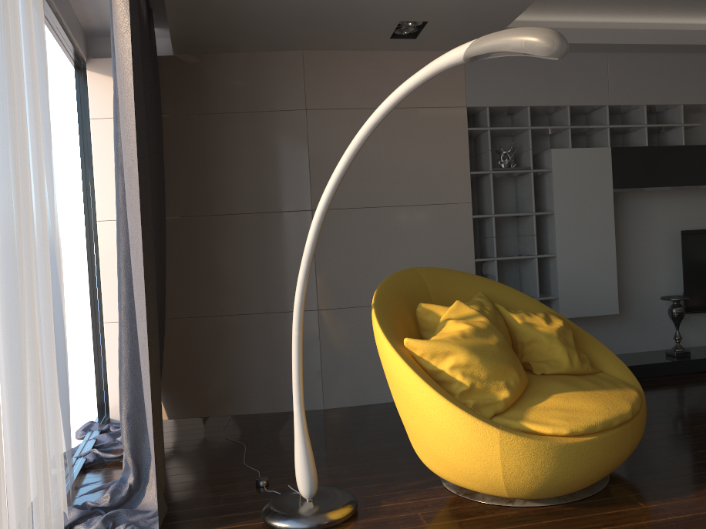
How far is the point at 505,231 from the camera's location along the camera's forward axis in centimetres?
530

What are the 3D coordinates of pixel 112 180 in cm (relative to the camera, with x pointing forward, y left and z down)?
(479, 163, -57)

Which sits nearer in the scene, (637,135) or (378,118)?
(378,118)

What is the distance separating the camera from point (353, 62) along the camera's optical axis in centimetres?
476

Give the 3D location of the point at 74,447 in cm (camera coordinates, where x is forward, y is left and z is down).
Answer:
(372, 146, 96)

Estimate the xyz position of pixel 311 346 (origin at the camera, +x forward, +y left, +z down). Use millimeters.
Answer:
(4773, 283, 574)

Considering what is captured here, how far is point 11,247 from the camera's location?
2295 millimetres

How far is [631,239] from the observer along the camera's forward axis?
17.9 feet

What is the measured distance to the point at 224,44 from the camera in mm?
4530

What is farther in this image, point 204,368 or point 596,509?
point 204,368

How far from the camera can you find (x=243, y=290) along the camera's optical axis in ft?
15.7

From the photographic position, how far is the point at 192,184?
4.77 metres

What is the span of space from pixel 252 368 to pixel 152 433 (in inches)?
79.0

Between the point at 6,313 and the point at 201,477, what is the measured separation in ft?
5.27

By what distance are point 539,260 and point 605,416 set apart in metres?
2.73

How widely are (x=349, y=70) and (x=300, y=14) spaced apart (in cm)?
82

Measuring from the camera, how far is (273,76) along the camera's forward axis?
4726mm

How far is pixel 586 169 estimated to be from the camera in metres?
4.99

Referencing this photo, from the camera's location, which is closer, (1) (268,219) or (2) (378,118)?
(2) (378,118)

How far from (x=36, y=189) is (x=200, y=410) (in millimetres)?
2441

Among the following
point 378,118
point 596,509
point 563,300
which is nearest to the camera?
point 378,118

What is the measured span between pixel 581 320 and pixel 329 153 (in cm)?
247

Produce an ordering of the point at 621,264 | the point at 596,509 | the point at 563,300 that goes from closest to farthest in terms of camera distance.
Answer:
the point at 596,509, the point at 563,300, the point at 621,264
